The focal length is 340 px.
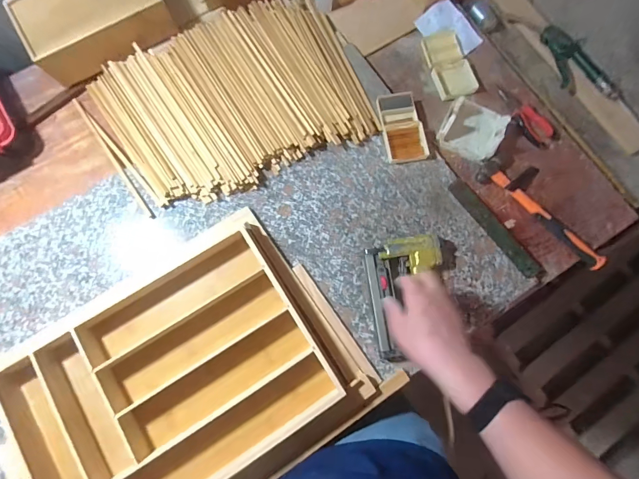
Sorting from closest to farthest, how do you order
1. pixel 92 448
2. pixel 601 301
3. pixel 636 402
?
pixel 92 448 < pixel 636 402 < pixel 601 301

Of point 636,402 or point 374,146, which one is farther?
point 636,402

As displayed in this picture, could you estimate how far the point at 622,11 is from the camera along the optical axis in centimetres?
73.4

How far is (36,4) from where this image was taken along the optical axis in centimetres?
61.9

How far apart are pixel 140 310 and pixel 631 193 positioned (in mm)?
952

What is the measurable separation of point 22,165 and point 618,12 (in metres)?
1.27

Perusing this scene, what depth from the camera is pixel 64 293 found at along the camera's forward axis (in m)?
0.60

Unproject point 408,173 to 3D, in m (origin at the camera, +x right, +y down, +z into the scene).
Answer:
(0.173, -0.128, 0.665)

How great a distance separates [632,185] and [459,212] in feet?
1.29

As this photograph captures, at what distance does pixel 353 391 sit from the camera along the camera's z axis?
0.54 meters

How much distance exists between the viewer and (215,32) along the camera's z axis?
676 millimetres

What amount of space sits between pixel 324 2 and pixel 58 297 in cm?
77.1

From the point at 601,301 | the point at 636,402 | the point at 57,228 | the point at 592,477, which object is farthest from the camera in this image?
the point at 601,301

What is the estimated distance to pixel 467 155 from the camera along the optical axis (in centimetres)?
68.9

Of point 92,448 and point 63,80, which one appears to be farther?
point 63,80

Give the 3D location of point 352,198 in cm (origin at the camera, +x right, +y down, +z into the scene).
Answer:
(6.2, -7.8, 65.2)

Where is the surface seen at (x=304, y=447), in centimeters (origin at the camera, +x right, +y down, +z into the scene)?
(-2.4, 33.5, 55.3)

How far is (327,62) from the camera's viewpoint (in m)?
0.70

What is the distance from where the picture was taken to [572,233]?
651 mm

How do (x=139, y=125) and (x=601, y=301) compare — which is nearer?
(x=139, y=125)

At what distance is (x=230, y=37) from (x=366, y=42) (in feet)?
0.94

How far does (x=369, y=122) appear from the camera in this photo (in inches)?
26.70

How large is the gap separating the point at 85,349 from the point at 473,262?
0.67m
